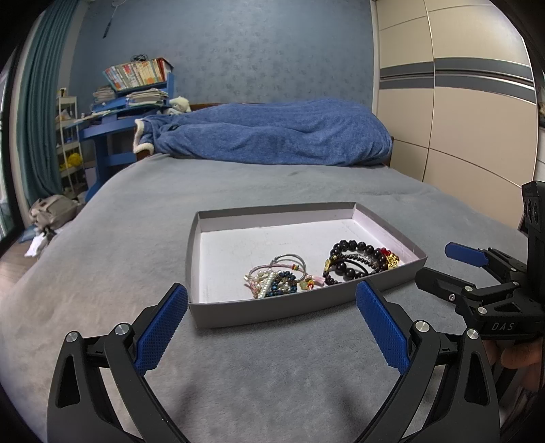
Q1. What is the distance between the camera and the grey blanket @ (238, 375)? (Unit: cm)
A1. 13.1 centimeters

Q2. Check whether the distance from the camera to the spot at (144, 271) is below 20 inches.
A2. yes

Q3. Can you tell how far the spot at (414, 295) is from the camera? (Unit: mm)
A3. 208 millimeters

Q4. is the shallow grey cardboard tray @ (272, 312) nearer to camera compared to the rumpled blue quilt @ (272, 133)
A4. yes

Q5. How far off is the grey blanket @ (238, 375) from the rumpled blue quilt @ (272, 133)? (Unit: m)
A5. 1.023 meters

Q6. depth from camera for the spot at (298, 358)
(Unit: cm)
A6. 14.8 centimeters

